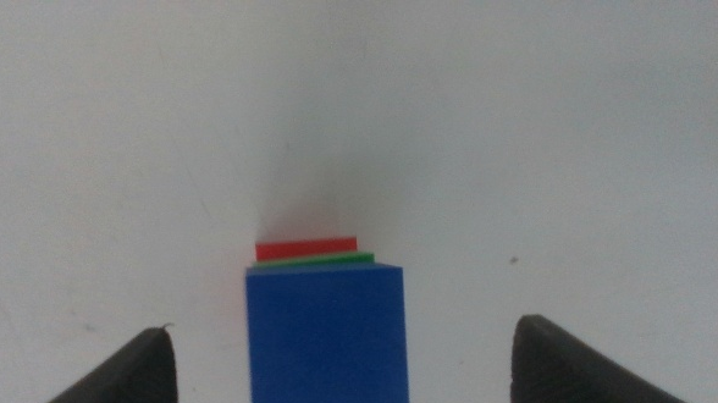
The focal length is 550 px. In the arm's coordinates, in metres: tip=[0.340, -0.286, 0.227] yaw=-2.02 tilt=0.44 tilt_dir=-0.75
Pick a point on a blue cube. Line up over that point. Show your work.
Blue cube: at (327, 348)
Spot straight below the gripper: (319, 317)
Error right in the image ≈ 0.003 m
Error up in the image ≈ -0.010 m
Image right, in the arm's axes = (cos(yaw), sin(yaw)) = (cos(-2.02), sin(-2.02)) = (-0.434, -0.901)
Image up, in the arm's axes = (-sin(yaw), cos(yaw)) = (0.901, -0.434)
Move = error right · image right + error up · image up = 0.003 · (-0.434, -0.901) + (-0.010) · (0.901, -0.434) = (-0.010, 0.002) m
Target = tip + move = (0.340, -0.286) + (-0.010, 0.002) = (0.330, -0.284) m
Distance to move = √((-0.010)² + 0.002²) = 0.010 m
Already lined up (within 0.02 m)? 0.010 < 0.02, so yes
